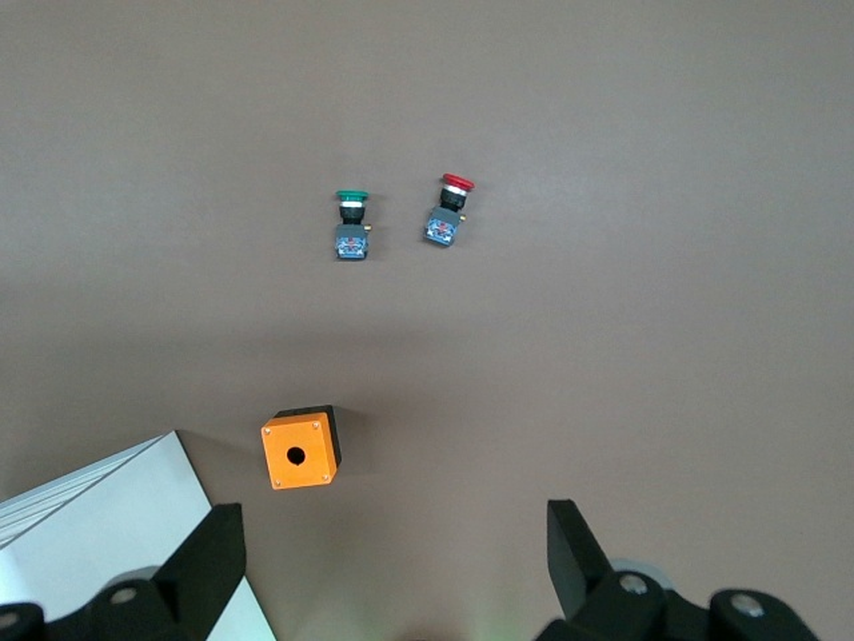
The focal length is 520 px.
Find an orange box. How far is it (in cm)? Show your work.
Pixel: (300, 437)
Endpoints: (295, 409), (307, 485)
Size in pixels = sqrt((307 - 295)^2 + (485 - 409)^2) = 77 px
True size ≈ 9.4 cm
Distance from the camera = focal length * true size / size in pixels = 520 * 9.4 / 77 = 63.5 cm
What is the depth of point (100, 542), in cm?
48.1
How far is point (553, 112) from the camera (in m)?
0.591
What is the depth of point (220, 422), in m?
0.663
